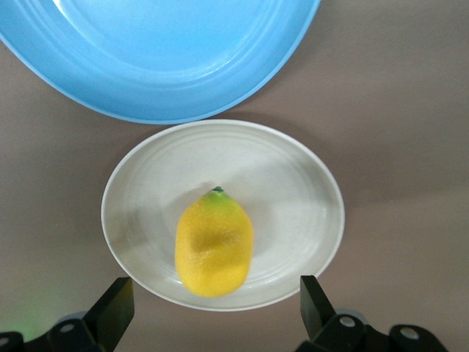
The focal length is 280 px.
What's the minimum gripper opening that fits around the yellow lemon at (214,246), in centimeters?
About 5.8 cm, judging by the image.

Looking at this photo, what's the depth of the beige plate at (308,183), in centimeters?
About 22.0 cm.

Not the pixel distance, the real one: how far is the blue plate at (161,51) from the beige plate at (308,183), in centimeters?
roughly 14.0 cm

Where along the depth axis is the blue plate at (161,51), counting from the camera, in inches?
That's 7.1 in.

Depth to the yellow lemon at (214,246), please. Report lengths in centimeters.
That's 19.8 cm.

